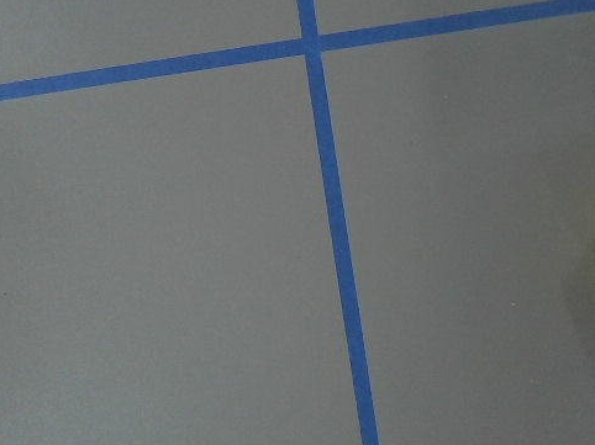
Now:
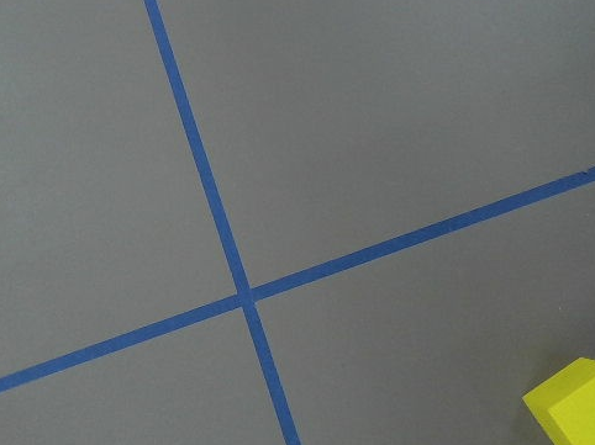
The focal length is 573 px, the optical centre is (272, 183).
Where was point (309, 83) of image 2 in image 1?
out of view
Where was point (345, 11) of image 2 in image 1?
out of view
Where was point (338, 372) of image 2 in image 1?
[405, 150]
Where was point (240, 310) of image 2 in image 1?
[302, 57]
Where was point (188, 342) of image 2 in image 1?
[232, 83]
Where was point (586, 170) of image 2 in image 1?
out of view
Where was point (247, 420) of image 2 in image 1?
[287, 185]
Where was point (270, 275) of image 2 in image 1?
[346, 23]
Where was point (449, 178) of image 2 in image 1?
out of view
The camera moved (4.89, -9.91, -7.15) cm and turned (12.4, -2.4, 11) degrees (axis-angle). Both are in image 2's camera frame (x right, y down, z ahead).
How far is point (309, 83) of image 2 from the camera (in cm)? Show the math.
Match in image 1: out of view, so can't triangulate
Depth by eye ≈ 46.1 cm
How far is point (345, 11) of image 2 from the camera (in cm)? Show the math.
Match in image 1: out of view, so can't triangulate
Depth by eye ≈ 47.1 cm
